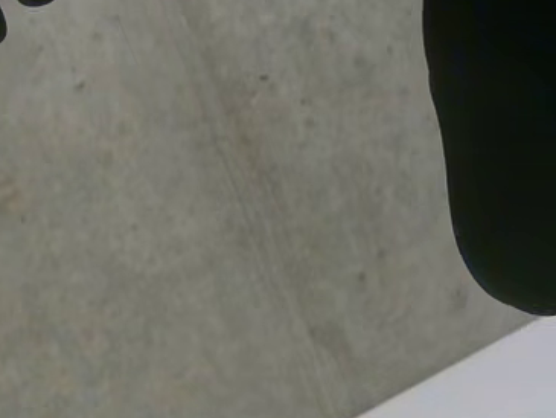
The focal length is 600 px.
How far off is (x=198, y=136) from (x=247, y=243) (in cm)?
13.9

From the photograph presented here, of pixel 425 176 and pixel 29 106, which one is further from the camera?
pixel 425 176

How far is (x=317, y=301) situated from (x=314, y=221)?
9.7cm

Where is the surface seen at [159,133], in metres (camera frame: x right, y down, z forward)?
(-0.138, -0.088, 0.683)

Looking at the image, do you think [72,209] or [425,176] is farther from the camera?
[425,176]

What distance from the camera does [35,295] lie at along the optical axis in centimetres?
63.8

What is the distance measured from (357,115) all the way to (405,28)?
137mm

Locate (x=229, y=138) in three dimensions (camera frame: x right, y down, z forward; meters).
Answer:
(-0.059, -0.085, 0.710)

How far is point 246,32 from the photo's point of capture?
0.72 m

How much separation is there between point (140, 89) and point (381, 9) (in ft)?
1.08

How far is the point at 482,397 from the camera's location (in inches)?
27.71

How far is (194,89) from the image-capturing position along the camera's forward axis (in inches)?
27.45

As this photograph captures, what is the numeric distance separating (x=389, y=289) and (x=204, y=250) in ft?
0.79

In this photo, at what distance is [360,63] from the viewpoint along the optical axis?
766 millimetres

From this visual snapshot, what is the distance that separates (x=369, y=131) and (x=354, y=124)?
0.02m

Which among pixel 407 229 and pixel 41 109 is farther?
pixel 407 229

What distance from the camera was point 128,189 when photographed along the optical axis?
0.67 meters

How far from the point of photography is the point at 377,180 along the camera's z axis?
0.77 meters

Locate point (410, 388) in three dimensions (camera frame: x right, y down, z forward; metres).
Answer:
(0.163, 0.223, 0.774)

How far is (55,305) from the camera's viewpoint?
645 mm

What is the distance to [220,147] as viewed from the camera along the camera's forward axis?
27.81 inches
